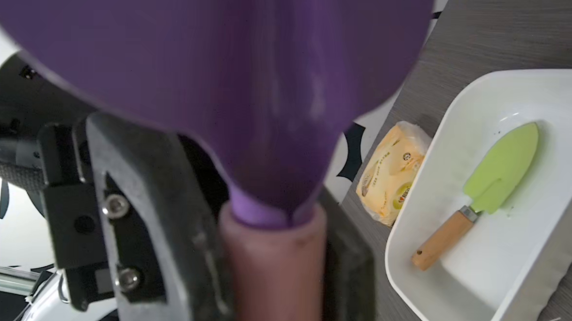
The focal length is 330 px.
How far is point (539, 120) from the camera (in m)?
0.34
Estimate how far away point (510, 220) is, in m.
0.34
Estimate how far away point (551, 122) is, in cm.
33.2
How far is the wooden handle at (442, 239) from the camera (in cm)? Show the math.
Physical size ≈ 7.7 cm
Opposite edges: (417, 265), (466, 216)
Size in pixels = √((466 − 417)² + (265 − 216)²) = 69 px
Distance from the camera = focal length × physical size ÷ size in pixels = 330 × 7.7 ÷ 69 = 36.8 cm
